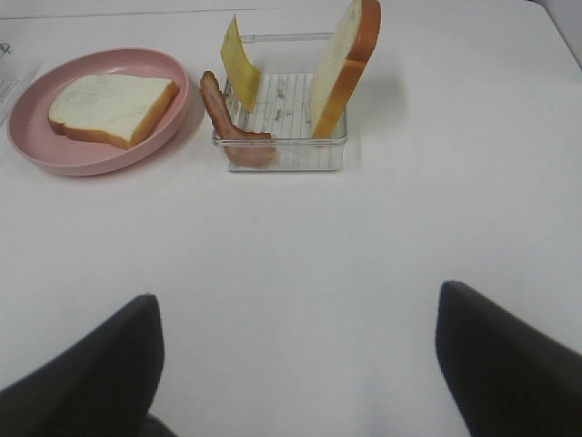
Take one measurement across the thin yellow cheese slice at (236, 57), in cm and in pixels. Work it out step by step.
True size: about 8.6 cm
Edge pixels: (225, 33), (256, 100)
Apparent size = sqrt((256 - 225)^2 + (100 - 33)^2) = 74 px
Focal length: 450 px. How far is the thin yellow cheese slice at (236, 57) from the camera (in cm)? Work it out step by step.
Distance from the camera = focal length * true size / apparent size = 450 * 8.6 / 74 = 52.3 cm
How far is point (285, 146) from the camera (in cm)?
44.3
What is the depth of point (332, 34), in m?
0.544
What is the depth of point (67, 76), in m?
0.580
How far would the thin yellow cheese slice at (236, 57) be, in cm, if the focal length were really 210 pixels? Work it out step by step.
Distance from the camera = focal length * true size / apparent size = 210 * 8.6 / 74 = 24.4 cm
